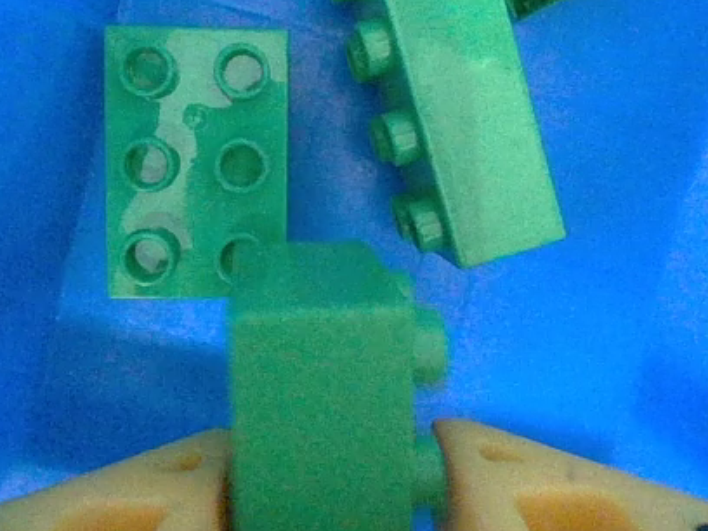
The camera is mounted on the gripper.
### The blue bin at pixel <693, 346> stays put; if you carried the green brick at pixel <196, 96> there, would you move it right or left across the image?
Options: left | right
right

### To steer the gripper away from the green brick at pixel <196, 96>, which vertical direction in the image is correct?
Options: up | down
down

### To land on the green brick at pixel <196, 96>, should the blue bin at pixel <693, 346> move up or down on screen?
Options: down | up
up

